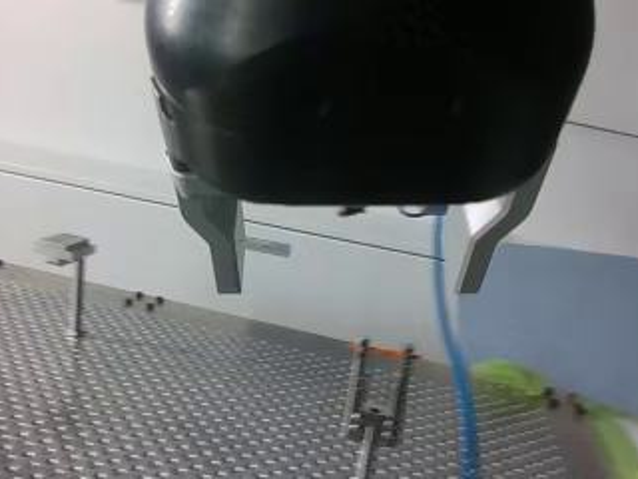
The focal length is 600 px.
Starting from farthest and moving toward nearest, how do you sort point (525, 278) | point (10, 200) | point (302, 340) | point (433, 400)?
point (10, 200) → point (525, 278) → point (302, 340) → point (433, 400)

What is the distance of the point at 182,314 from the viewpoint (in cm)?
77.1

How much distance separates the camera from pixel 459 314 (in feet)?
3.085

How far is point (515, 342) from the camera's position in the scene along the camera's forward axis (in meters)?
0.888

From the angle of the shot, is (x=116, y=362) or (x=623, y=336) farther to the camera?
(x=623, y=336)

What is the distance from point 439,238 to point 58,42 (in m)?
1.043

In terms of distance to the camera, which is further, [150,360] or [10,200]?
[10,200]

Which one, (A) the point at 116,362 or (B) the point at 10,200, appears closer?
(A) the point at 116,362

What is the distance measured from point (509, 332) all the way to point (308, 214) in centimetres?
54.9

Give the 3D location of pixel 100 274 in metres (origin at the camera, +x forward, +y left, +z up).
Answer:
(1.338, 0.487, -0.078)

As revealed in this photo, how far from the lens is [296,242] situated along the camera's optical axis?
4.046 ft

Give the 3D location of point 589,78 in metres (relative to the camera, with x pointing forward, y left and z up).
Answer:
(1.273, -0.551, 0.328)

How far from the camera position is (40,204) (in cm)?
132.6

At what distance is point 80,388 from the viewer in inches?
21.92

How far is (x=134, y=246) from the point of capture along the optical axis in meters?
1.306

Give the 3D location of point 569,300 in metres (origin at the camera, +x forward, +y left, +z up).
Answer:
(1.008, -0.410, -0.100)

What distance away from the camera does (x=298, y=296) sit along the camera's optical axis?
1.255m

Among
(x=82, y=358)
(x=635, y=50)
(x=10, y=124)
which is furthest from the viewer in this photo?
(x=10, y=124)

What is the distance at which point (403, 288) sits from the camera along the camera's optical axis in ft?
3.965

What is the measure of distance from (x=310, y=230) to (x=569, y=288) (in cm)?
49.2

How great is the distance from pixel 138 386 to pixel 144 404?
35mm

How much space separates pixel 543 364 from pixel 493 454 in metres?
0.319

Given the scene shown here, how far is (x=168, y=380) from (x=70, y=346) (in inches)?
4.76
